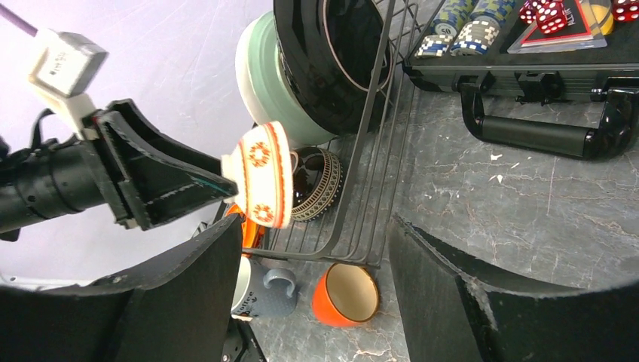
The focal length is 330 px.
- How would the fingertips need to move, in cm along the camera axes x right, y up, z forward, to reach the blue-grey mug? Give x, y, z.
= (-6.2, -12.2, 24.1)
